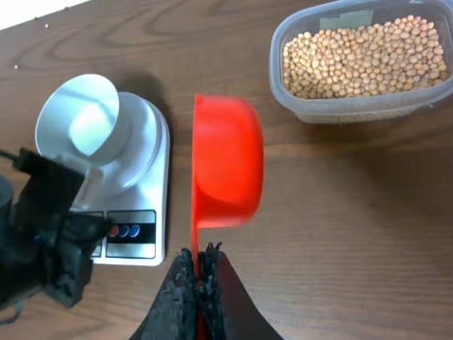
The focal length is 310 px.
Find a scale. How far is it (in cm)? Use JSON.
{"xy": [122, 196], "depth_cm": 37.5}
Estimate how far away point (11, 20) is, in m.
0.61
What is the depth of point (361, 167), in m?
0.31
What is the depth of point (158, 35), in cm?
47.3
